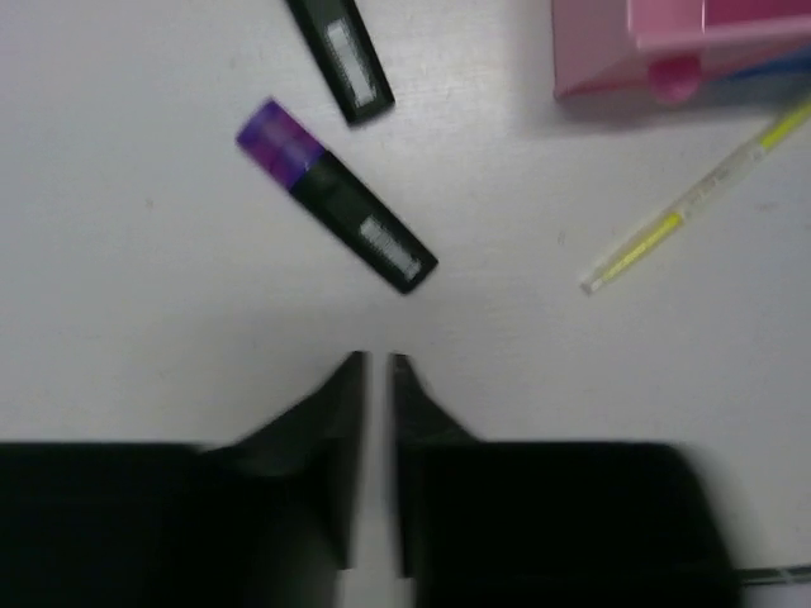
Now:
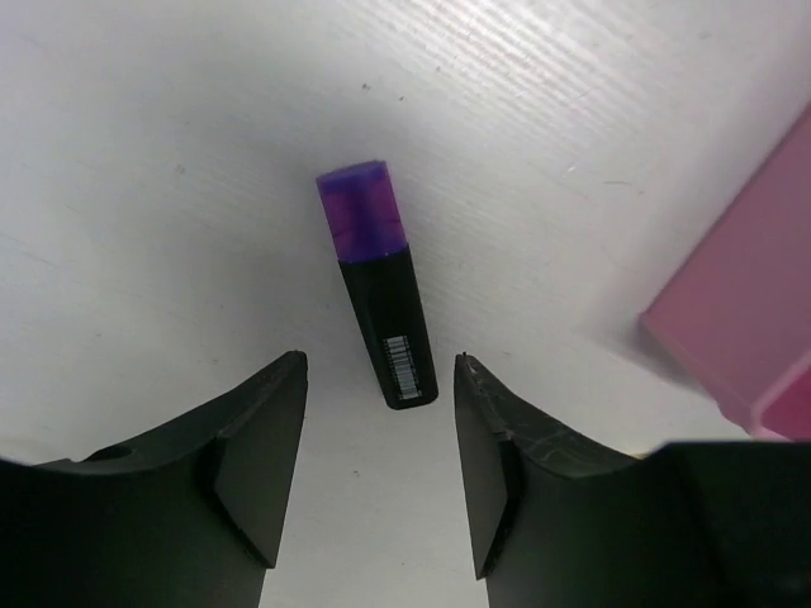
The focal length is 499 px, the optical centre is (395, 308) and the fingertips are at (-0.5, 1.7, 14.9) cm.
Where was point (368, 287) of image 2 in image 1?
[322, 199]
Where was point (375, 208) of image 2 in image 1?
[276, 134]
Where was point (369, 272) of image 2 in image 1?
[311, 187]
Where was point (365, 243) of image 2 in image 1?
[288, 166]
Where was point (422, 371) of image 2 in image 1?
[407, 240]
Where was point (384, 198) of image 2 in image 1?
[284, 122]
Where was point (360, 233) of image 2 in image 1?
[280, 161]
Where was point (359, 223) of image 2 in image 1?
[275, 154]
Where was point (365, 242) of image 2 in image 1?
[287, 166]
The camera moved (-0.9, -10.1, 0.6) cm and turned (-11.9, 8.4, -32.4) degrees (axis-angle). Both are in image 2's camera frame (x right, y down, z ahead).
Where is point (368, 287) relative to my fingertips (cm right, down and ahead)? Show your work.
In image 1: (322, 199)
Lens distortion: small
Without the rotation = (322, 199) rotated by (11.9, -8.4, 32.4) degrees = (349, 38)
Disparity in y = 38 - 287 = -249 px
Pixels from centre = 38 - 308 = -270 px
Depth = (focal length * move down - pixels from centre * move ahead) / disparity = (499 * (-10.1) - (-270) * 0.6) / (-249) = (-5039.9 - (-162)) / (-249) = -4877.9 / (-249) = 19.6 cm
Right of the camera = (x - centre x) * depth / focal length = (368 - 395) * 19.6 / 499 = -1.1 cm
Down from the camera = (y - centre y) * depth / focal length = (287 - 308) * 19.6 / 499 = -0.8 cm
From the fingertips = (right, down, depth) - fingertips = (-1.1, -0.8, 19.6) - (-0.5, 1.7, 14.9) = (-0.6, -2.5, 4.7) cm
Between the fingers? no
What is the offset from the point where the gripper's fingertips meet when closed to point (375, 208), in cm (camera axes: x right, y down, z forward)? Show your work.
In image 1: (276, 134)
Lens distortion: small
Without the rotation = (276, 134) rotated by (11.9, -8.4, 32.4) degrees = (343, -63)
Disparity in y = -63 - 208 = -271 px
Pixels from centre = -63 - 308 = -371 px
Depth = (focal length * move down - pixels from centre * move ahead) / disparity = (499 * (-10.1) - (-371) * 0.6) / (-271) = (-5039.9 - (-222.6)) / (-271) = -4817.3 / (-271) = 17.8 cm
Right of the camera = (x - centre x) * depth / focal length = (375 - 395) * 17.8 / 499 = -0.7 cm
Down from the camera = (y - centre y) * depth / focal length = (208 - 308) * 17.8 / 499 = -3.6 cm
From the fingertips = (right, down, depth) - fingertips = (-0.7, -3.6, 17.8) - (-0.5, 1.7, 14.9) = (-0.2, -5.3, 2.9) cm
Between the fingers? no
